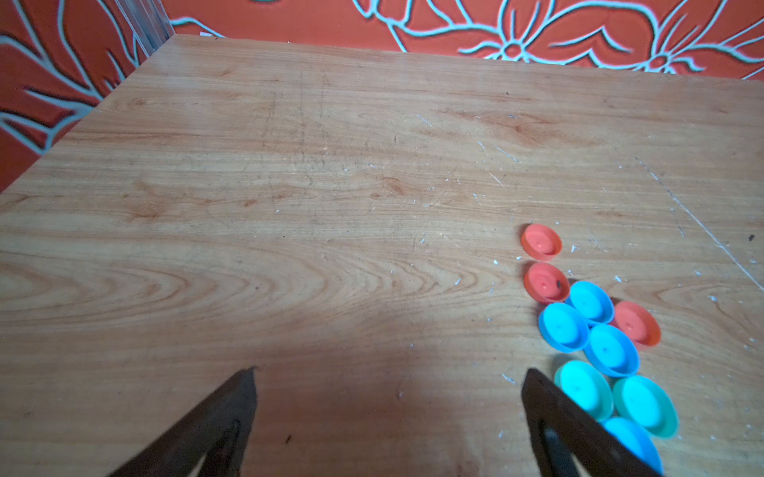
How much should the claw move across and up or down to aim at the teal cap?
10.6 centimeters right; 4.8 centimeters down

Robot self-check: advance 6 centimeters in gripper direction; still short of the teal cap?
no

